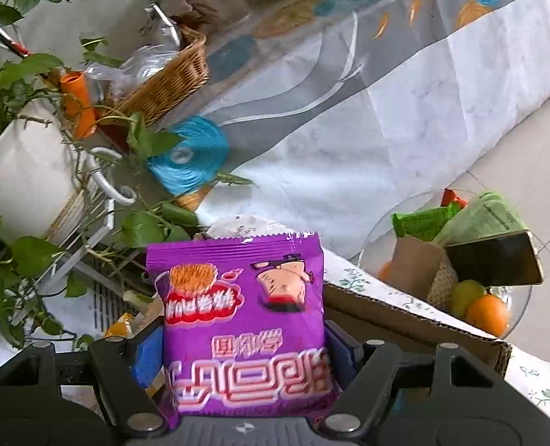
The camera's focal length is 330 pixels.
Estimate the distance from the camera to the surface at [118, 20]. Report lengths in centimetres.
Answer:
52.4 centimeters
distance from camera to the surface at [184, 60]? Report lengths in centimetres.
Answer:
38.9 centimeters
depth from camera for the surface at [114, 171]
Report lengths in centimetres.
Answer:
37.6 centimeters
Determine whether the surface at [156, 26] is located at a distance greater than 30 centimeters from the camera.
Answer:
yes
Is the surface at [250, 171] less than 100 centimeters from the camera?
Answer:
yes
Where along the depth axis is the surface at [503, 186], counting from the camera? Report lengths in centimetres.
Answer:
57.1 centimeters
